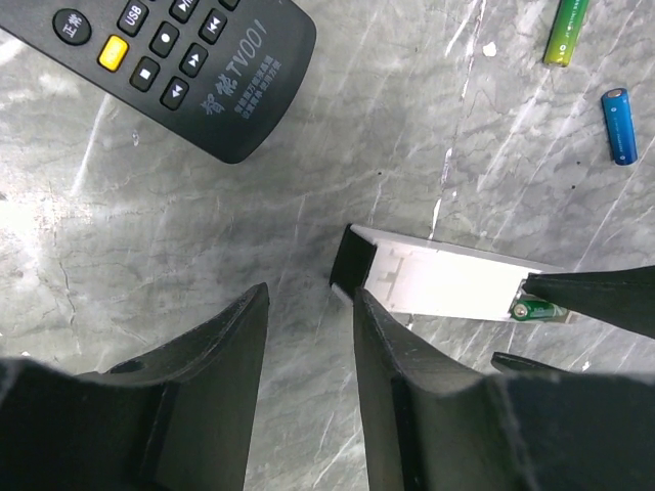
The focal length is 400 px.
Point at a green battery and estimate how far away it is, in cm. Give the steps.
Location: (563, 48)
Endpoints: (552, 27), (579, 35)
Size in the image = √((579 − 552)² + (35 − 27)²) = 28 px
Physical size ≈ 1.1 cm
Distance = focal length × physical size ÷ size in the image = 400 × 1.1 ÷ 28 = 15.7 cm
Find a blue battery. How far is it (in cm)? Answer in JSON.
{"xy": [615, 101], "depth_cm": 19.8}
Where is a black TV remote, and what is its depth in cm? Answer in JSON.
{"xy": [215, 69], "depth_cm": 10.4}
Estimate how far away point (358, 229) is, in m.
0.162
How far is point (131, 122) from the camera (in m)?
0.122
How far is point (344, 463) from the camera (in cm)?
21.8
